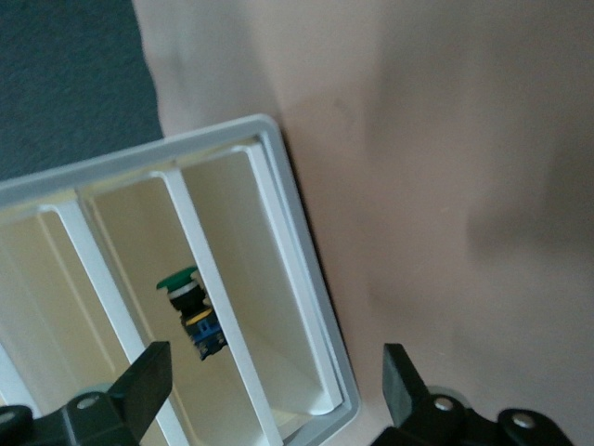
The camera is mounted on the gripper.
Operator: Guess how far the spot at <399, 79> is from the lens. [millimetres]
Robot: 171
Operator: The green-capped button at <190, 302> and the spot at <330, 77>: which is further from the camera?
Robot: green-capped button at <190, 302>
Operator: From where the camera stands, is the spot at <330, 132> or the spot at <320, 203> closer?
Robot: spot at <330, 132>
